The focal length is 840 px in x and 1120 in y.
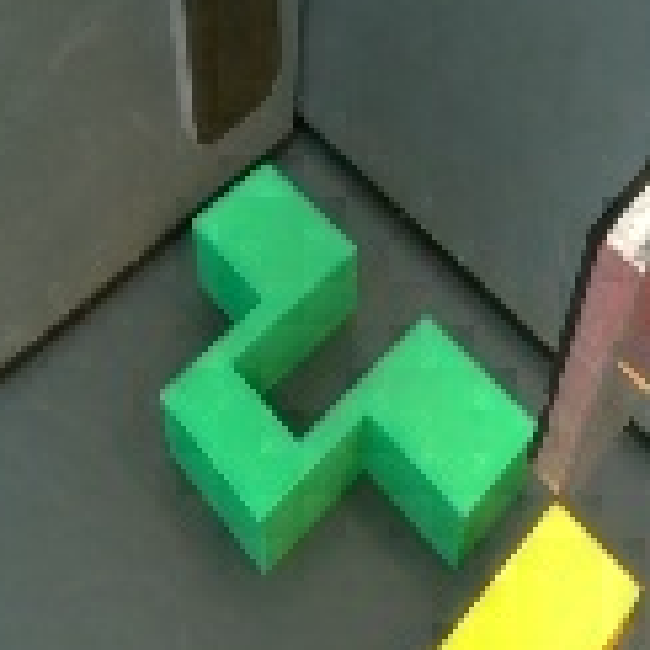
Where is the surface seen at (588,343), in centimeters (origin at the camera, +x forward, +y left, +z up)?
(12.1, -3.8, -0.2)

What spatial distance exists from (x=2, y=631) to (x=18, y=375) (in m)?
0.095

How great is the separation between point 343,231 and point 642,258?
0.312 metres

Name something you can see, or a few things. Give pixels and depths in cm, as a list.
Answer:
- green stepped block [450,407]: 32.4 cm

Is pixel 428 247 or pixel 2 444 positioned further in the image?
pixel 428 247

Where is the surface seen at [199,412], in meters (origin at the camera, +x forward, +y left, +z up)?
(0.323, 0.048, -0.026)

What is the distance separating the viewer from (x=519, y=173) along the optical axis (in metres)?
0.366

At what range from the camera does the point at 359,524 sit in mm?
333

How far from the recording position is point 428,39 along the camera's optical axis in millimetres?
384

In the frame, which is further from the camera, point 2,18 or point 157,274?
point 157,274

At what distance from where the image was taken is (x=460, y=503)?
30.2 cm

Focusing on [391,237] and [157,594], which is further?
[391,237]

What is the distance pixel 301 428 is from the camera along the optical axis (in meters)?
0.356

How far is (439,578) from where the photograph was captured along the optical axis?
320mm

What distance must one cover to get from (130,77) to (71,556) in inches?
6.71

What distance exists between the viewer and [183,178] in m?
0.413

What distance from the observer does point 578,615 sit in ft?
0.893

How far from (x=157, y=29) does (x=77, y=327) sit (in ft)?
0.369
